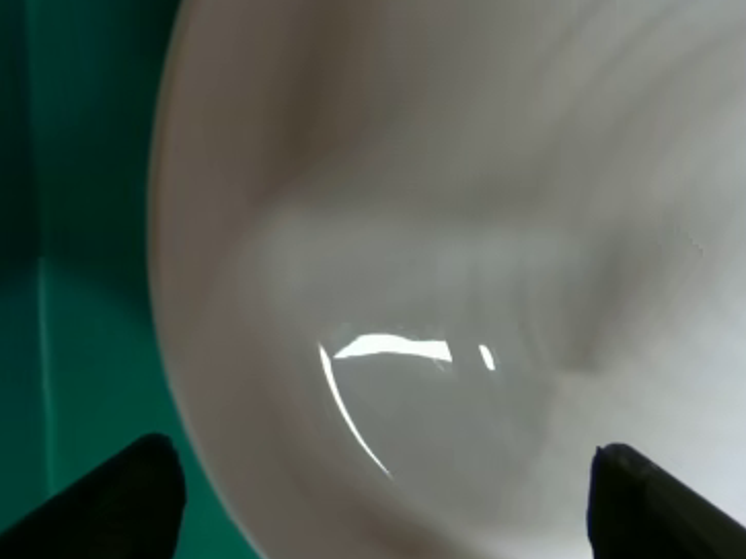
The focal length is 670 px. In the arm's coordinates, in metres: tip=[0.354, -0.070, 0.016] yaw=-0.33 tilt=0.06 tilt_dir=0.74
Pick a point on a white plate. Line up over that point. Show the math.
White plate: pixel (599, 192)
Spot straight below the gripper: (380, 412)
Gap right in the image ≈ 0.032 m
Gap up in the image ≈ 0.037 m
Image right, in the arm's axes = (cos(yaw), sin(yaw)) = (cos(-0.33), sin(-0.33)) = (0.946, -0.324)
Image up, in the arm's axes = (-sin(yaw), cos(yaw)) = (0.324, 0.946)
Move = gap right × image right + gap up × image up = 0.032 × (0.946, -0.324) + 0.037 × (0.324, 0.946) = (0.042, 0.025) m
Target = tip + move = (0.354, -0.070) + (0.042, 0.025) = (0.396, -0.045) m
Distance to move = √(0.042² + 0.025²) = 0.049 m
Already lined up (within 0.02 m)? 0.049 ≥ 0.02, so no
